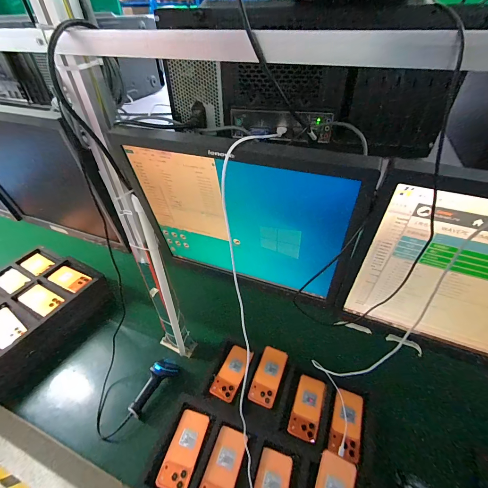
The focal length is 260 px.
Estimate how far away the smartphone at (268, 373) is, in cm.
81.2
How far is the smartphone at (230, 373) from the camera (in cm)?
83.6
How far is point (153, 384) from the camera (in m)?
0.76
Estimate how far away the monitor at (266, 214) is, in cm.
43.1
